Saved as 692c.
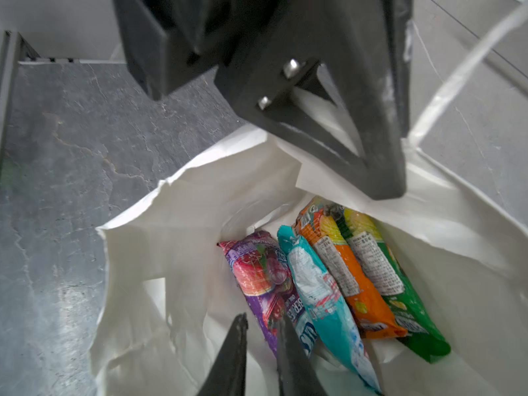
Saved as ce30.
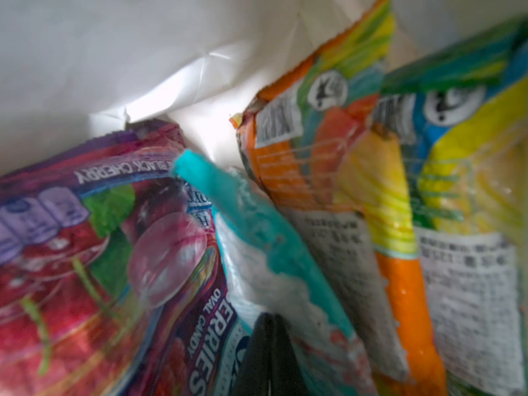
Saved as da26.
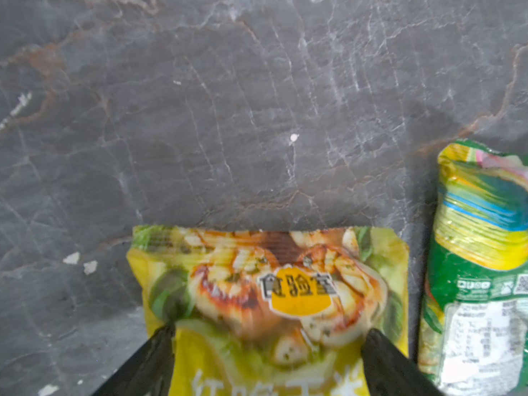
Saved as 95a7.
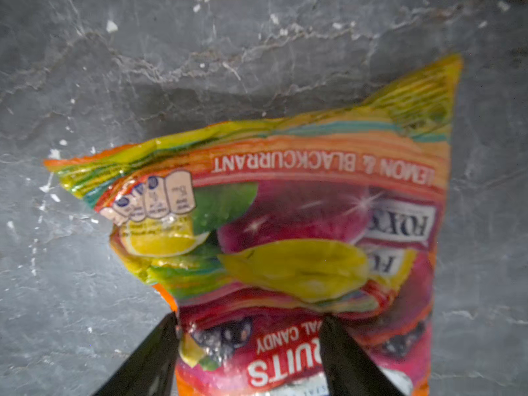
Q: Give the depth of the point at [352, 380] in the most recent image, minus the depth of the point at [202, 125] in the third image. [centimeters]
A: -4.5 cm.
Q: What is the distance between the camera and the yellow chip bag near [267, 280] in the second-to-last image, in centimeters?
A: 8.8 cm.
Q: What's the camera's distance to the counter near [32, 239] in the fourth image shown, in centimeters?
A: 10.9 cm.
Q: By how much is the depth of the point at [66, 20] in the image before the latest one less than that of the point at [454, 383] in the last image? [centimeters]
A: 3.7 cm.
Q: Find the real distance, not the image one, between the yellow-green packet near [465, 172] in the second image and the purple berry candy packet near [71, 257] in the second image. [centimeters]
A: 11.2 cm.
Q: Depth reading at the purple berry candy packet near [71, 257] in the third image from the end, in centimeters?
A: 6.9 cm.
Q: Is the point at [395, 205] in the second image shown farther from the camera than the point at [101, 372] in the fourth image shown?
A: No.
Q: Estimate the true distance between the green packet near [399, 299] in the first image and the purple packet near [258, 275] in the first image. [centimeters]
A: 13.6 cm.
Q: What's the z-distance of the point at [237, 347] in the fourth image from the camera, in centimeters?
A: 8.0 cm.
